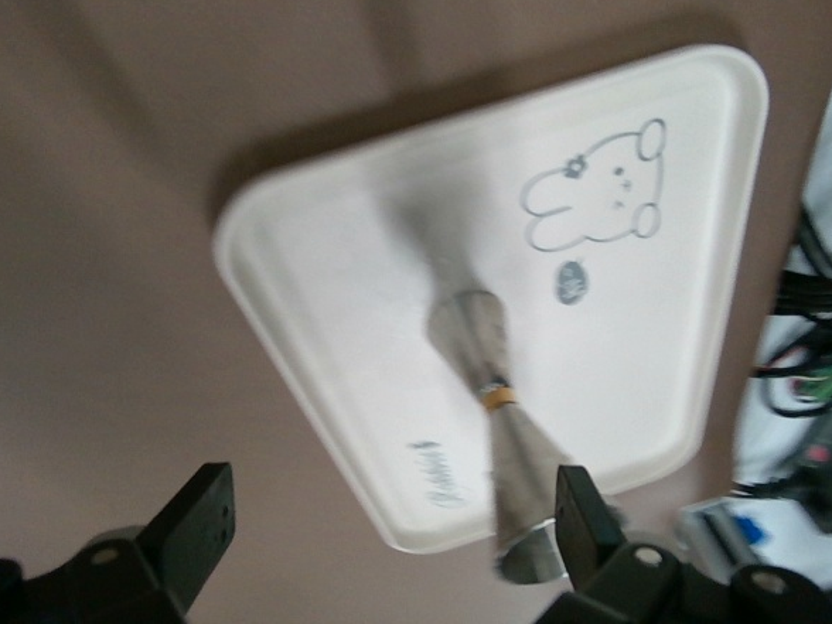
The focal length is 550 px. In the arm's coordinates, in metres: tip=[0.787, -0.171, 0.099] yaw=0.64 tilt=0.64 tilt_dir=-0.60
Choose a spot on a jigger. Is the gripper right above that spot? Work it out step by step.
Jigger: at (495, 433)
Going straight down, the gripper lands at: (350, 293)
Offset right in the image ≈ 0.044 m
Offset up in the image ≈ -0.025 m
Image right, in the arm's axes = (cos(yaw), sin(yaw)) = (cos(0.64), sin(0.64)) = (0.802, 0.597)
Image up, in the arm's axes = (-sin(yaw), cos(yaw)) = (-0.597, 0.802)
Move = offset right * image right + offset up * image up = 0.044 * (0.802, 0.597) + (-0.025) * (-0.597, 0.802) = (0.050, 0.006) m
Goal = tip + move = (0.787, -0.171) + (0.050, 0.006) = (0.837, -0.165) m
Length of the move = sqrt(0.050^2 + 0.006^2) = 0.050 m
Lined up (within 0.02 m)? 0.050 >= 0.02, so no
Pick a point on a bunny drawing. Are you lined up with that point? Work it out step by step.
Bunny drawing: at (594, 203)
Going straight down, the gripper lands at: (350, 293)
Offset right in the image ≈ 0.109 m
Offset up in the image ≈ 0.030 m
Image right, in the arm's axes = (cos(yaw), sin(yaw)) = (cos(0.64), sin(0.64)) = (0.802, 0.597)
Image up, in the arm's axes = (-sin(yaw), cos(yaw)) = (-0.597, 0.802)
Move = offset right * image right + offset up * image up = 0.109 * (0.802, 0.597) + 0.030 * (-0.597, 0.802) = (0.070, 0.089) m
Goal = tip + move = (0.787, -0.171) + (0.070, 0.089) = (0.857, -0.082) m
Length of the move = sqrt(0.070^2 + 0.089^2) = 0.113 m
Lined up (within 0.02 m)? 0.113 >= 0.02, so no
